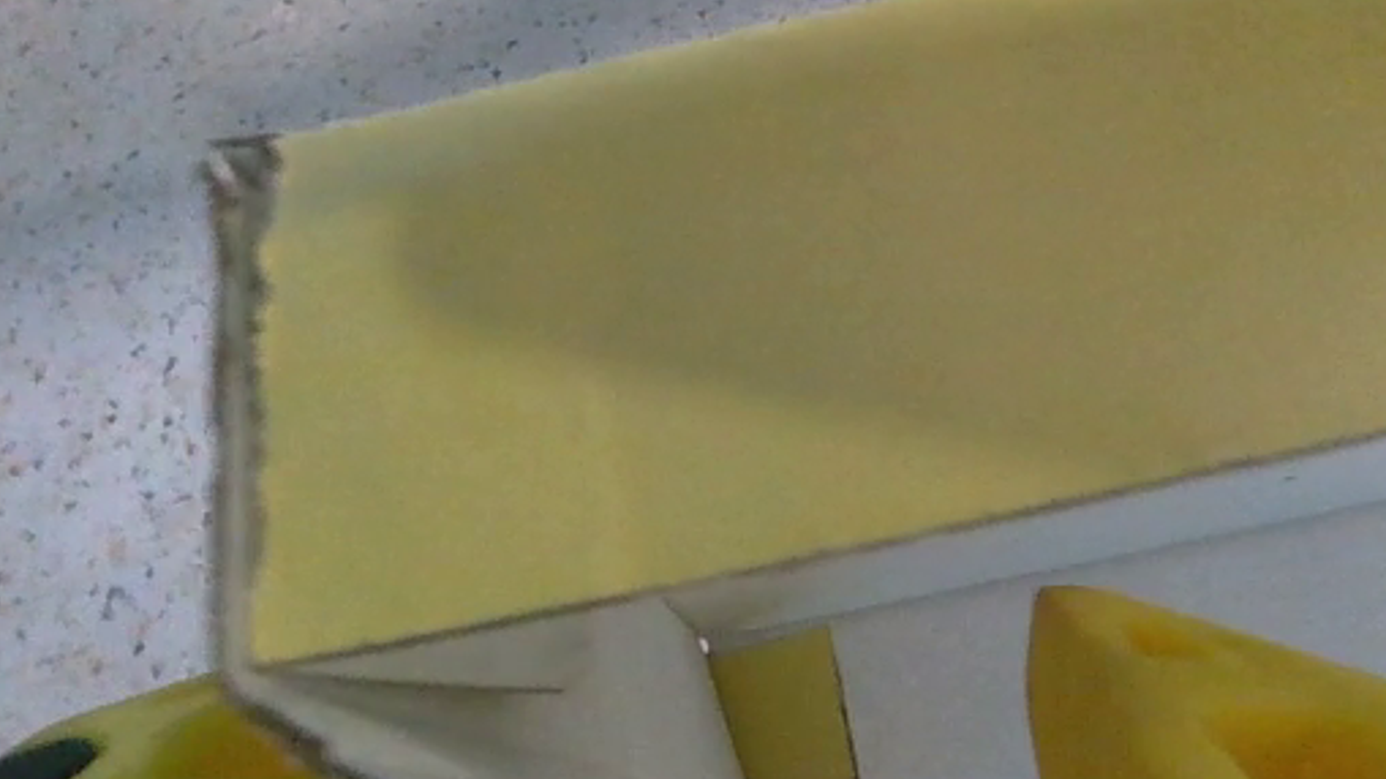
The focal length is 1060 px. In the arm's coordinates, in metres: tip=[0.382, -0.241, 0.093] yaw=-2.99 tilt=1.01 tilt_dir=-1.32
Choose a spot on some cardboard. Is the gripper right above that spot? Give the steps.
Cardboard: pixel (1164, 243)
Spot straight below the gripper: (793, 646)
Error right in the picture ≈ 0.026 m
Error up in the picture ≈ 0.008 m
Picture right, in the arm's axes = (cos(yaw), sin(yaw)) = (cos(-2.99), sin(-2.99)) = (-0.989, -0.151)
Picture up, in the arm's axes = (-sin(yaw), cos(yaw)) = (0.151, -0.989)
Move = error right × picture right + error up × picture up = 0.026 × (-0.989, -0.151) + 0.008 × (0.151, -0.989) = (-0.025, -0.012) m
New position = tip + move = (0.382, -0.241) + (-0.025, -0.012) = (0.357, -0.253) m
Distance to move = √((-0.025)² + (-0.012)²) = 0.028 m
Lined up (within 0.02 m)? 0.028 ≥ 0.02, so no
